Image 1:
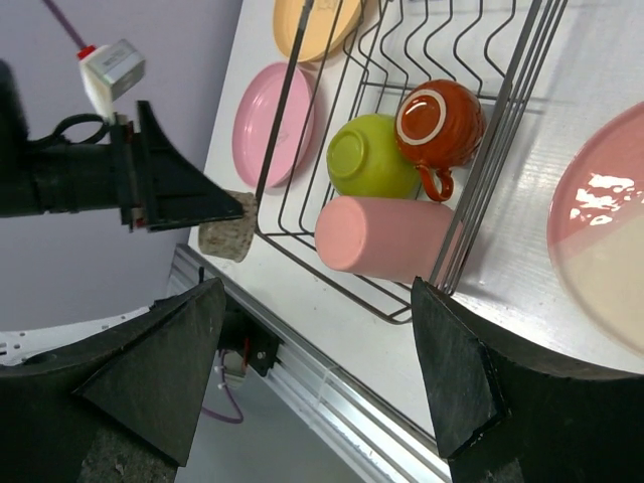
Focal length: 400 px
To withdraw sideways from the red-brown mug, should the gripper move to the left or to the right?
left

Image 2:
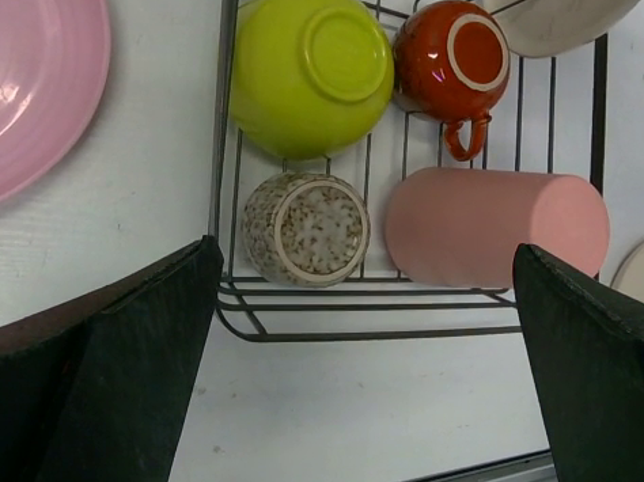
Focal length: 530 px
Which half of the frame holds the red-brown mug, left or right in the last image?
right

